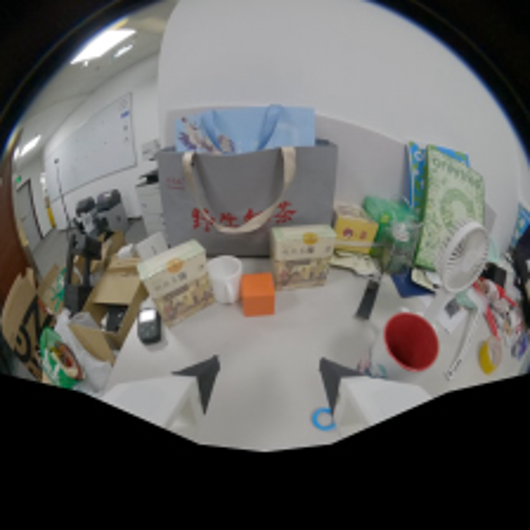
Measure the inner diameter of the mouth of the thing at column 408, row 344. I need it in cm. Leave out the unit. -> 7.6
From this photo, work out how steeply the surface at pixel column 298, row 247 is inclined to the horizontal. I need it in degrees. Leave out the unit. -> 88
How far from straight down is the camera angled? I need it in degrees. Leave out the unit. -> 53
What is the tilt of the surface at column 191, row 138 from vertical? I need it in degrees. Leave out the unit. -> 2
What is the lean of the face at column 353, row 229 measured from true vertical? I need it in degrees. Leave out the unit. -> 1
